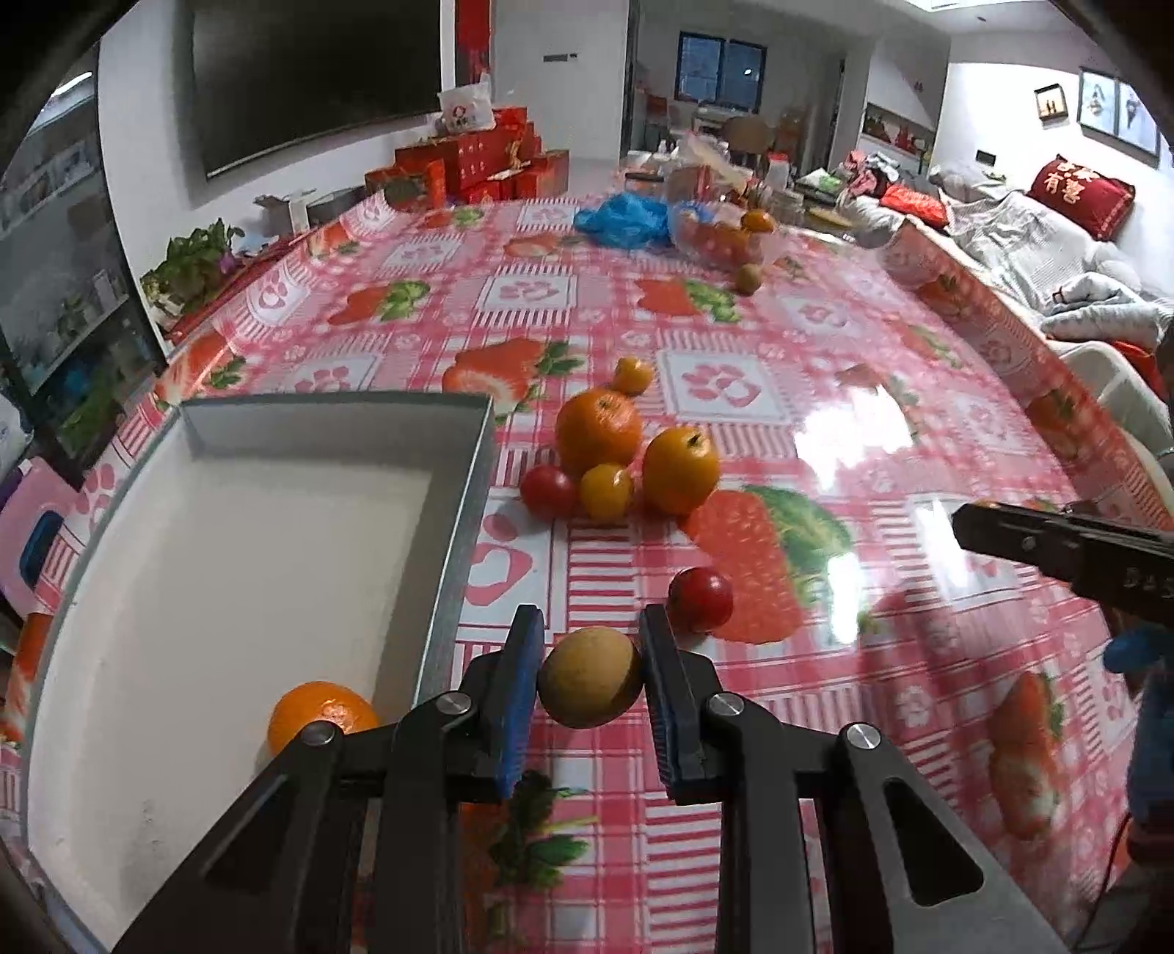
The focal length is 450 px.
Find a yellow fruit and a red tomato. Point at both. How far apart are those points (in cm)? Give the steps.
Yellow fruit: pixel (588, 680), depth ≈ 10.1 cm
Red tomato: pixel (548, 492), depth ≈ 18.3 cm
Difference across the image ≈ 4.9 cm
Depth difference = 18.3 − 10.1 = 8.2 cm
Total distance = √(difference across the image² + depth difference²) = √(4.9² + 8.2²) = 9.6 cm
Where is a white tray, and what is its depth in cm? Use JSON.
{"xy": [287, 541], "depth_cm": 17.3}
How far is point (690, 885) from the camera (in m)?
0.10
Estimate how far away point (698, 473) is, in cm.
17.5
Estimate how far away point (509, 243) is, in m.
0.42
